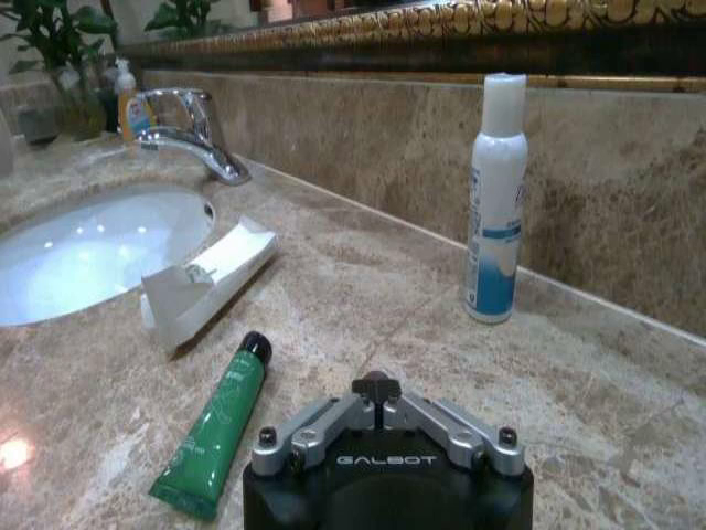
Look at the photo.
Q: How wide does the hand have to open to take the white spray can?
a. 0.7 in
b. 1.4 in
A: b.
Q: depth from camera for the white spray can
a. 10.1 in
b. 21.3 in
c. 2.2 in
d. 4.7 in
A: a.
